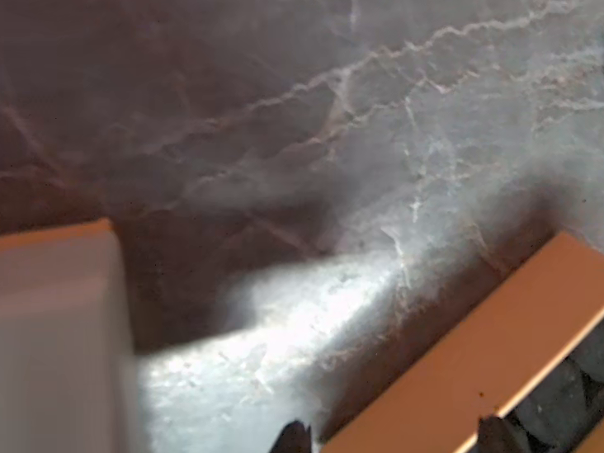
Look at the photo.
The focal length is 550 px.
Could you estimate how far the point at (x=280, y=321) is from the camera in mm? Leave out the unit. 123
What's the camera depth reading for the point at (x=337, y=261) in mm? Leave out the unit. 121
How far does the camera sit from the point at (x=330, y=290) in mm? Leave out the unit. 123
